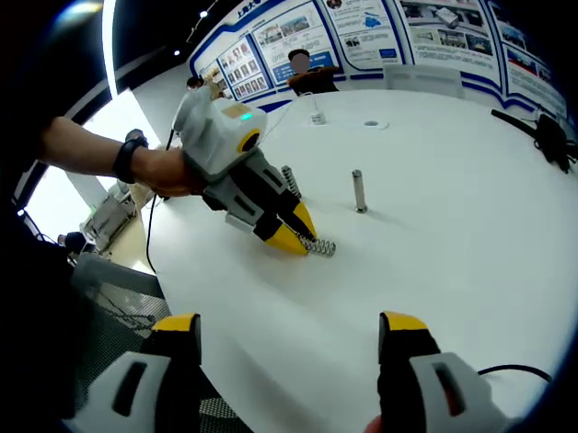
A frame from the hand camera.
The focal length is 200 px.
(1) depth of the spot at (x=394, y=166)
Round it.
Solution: 28 cm.
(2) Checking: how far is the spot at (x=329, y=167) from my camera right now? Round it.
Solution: 34 cm.
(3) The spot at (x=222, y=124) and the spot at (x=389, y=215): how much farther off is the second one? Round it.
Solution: 9 cm.
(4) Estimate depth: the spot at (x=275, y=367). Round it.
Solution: 14 cm.
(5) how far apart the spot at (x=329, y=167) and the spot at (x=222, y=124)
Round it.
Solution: 25 cm.
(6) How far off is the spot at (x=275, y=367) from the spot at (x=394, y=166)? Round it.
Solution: 33 cm.
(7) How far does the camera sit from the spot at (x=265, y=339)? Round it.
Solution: 16 cm.
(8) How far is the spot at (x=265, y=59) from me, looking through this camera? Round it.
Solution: 216 cm.
